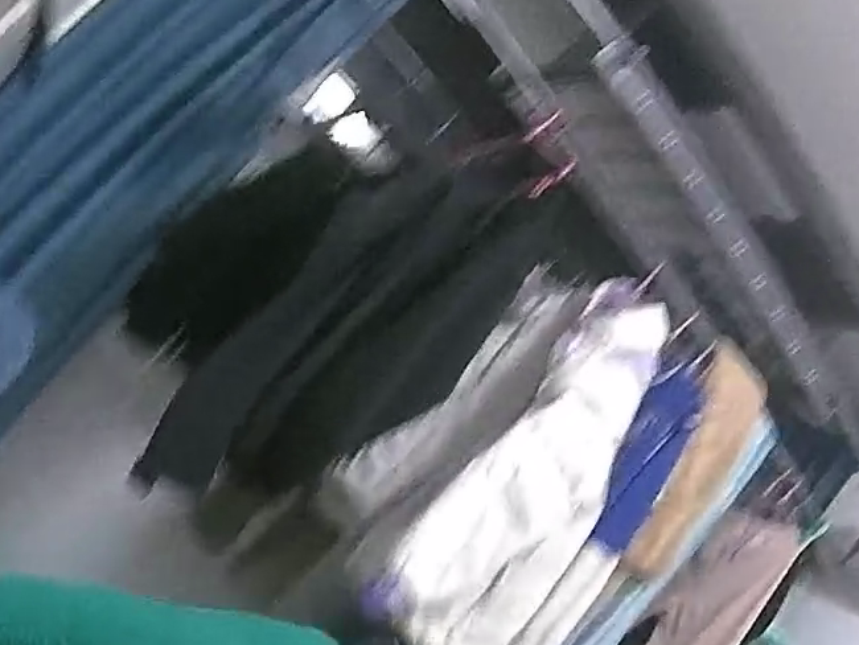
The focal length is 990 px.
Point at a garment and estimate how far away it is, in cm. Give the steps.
Position in the image: (501, 534)
Edge pixels: (492, 445), (591, 525)
Apparent span = sqrt((591 - 492)^2 + (525 - 445)^2) = 127 px
True span ≈ 23.9 cm
Depth = focal length * true span / apparent span = 990 * 23.9 / 127 = 186.3 cm
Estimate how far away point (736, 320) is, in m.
2.332
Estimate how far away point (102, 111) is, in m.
2.252
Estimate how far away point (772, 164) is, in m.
2.239
